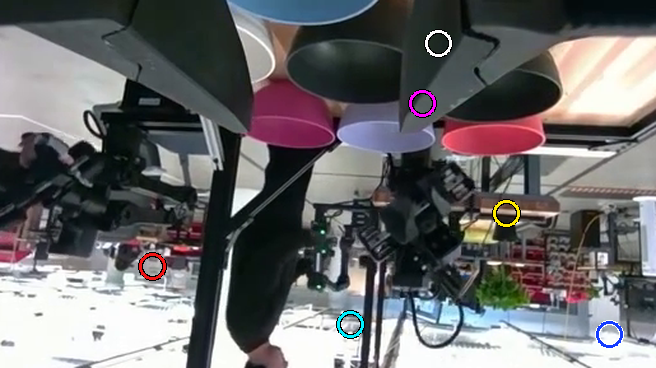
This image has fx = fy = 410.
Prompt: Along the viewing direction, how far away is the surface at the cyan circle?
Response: 5.03 m

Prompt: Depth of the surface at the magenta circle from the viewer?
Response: 0.08 m

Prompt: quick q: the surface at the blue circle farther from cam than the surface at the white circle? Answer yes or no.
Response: Yes

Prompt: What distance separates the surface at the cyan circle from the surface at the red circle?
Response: 2.53 m

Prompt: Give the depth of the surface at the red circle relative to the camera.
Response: 5.19 m

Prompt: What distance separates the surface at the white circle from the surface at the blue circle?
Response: 6.34 m

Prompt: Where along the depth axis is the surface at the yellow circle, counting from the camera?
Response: 1.79 m

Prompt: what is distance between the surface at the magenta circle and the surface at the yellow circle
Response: 1.88 m

